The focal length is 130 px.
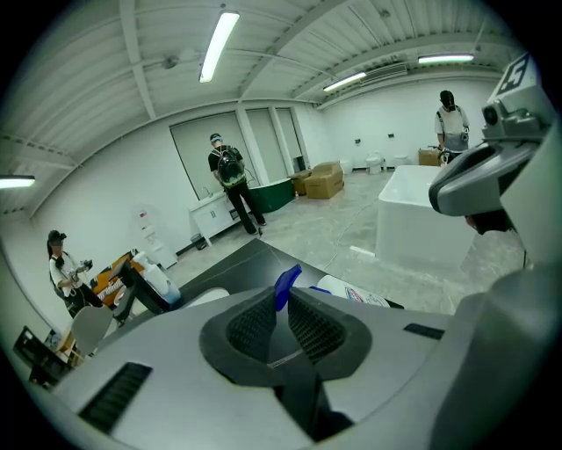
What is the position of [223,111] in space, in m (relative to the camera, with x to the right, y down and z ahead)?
(-1.437, -2.783, 2.572)

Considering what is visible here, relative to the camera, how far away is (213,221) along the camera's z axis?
2.459 metres

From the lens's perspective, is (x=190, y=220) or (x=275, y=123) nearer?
(x=190, y=220)

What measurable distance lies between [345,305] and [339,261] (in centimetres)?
136.8

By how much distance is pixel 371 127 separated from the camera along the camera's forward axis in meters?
3.281

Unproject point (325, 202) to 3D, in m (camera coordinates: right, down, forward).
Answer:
(0.916, -0.418, 2.655)

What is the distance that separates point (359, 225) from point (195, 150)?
358.0cm

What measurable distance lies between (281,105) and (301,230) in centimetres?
406.8

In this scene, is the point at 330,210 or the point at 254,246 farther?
the point at 330,210

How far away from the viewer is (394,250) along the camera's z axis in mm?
929

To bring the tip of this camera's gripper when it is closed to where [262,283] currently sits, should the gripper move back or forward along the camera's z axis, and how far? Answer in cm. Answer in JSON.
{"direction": "forward", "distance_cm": 18.6}

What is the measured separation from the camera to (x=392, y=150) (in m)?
3.172

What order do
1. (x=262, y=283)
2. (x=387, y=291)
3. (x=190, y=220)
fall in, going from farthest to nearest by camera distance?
(x=190, y=220)
(x=387, y=291)
(x=262, y=283)

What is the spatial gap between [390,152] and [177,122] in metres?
5.912

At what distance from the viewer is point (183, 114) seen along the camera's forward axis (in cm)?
209.1

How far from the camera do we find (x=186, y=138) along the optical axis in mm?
2326

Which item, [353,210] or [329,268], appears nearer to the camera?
[329,268]

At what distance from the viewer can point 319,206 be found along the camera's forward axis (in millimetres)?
2563

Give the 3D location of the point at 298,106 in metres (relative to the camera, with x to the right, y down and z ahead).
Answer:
(0.583, -3.992, 3.687)

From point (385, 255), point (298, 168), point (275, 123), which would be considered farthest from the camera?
point (298, 168)

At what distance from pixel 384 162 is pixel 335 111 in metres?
2.527

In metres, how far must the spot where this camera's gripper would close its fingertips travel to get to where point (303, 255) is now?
1.476

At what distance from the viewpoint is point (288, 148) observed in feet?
12.886

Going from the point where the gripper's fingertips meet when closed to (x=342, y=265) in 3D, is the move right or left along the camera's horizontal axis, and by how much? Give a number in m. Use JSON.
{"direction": "right", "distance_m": 0.598}

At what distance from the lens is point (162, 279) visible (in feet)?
0.921

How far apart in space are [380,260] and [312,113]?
208.93 inches

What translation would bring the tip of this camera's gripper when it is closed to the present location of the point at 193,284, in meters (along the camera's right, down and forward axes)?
(-0.285, 0.142, 0.244)
